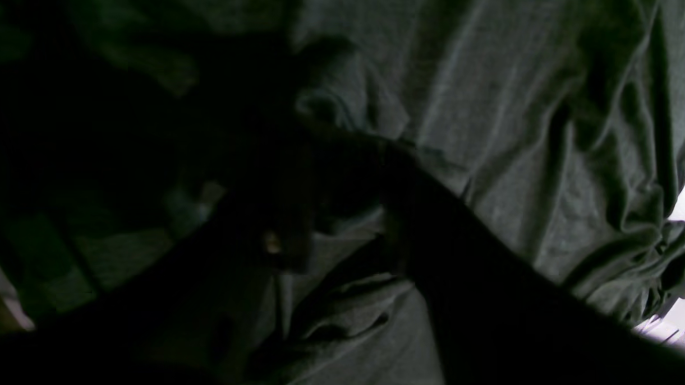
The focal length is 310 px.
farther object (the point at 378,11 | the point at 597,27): The point at 597,27.
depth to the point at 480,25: 13.5 centimetres.
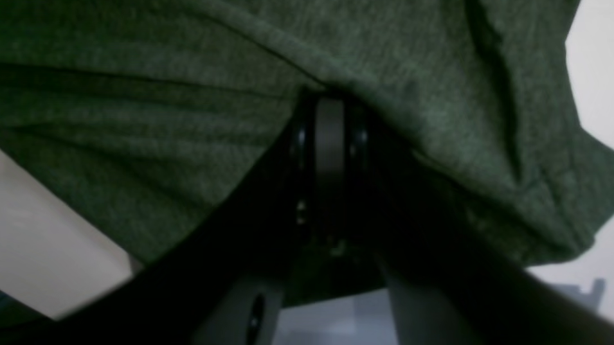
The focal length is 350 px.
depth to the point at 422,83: 9.9 centimetres.
